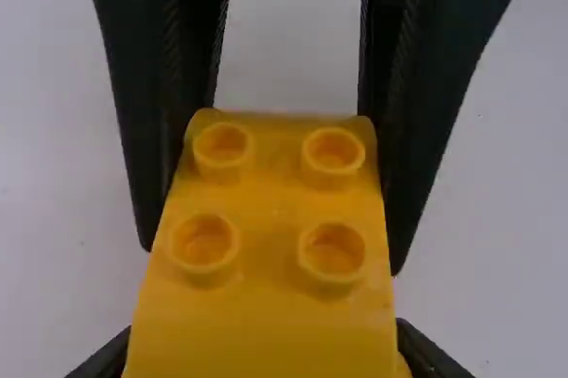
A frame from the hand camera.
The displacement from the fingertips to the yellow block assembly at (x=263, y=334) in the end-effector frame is 0.1 centimetres left, 3.5 centimetres up and 3.2 centimetres back.
